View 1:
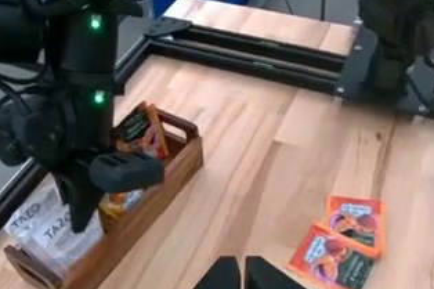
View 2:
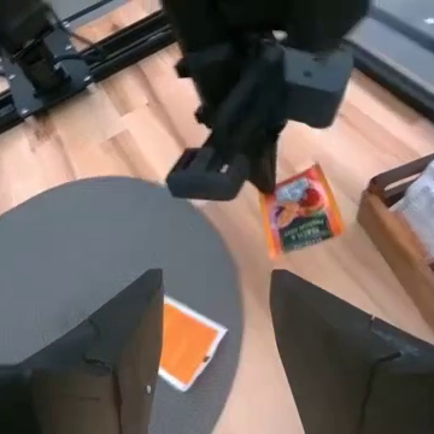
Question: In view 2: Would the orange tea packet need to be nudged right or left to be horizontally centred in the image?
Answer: Left.

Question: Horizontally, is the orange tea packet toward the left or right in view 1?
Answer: Right.

